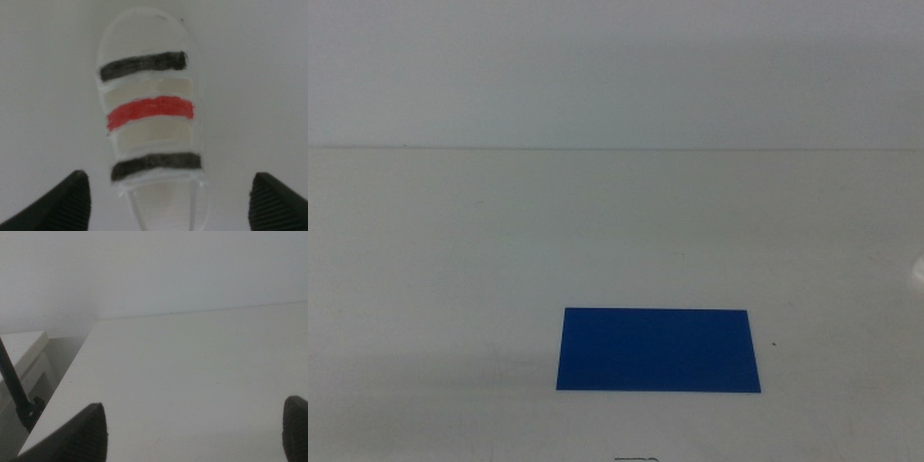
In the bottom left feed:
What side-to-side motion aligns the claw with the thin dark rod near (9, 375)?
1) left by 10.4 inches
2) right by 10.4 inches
1
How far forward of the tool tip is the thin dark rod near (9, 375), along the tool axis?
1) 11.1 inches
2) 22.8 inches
1
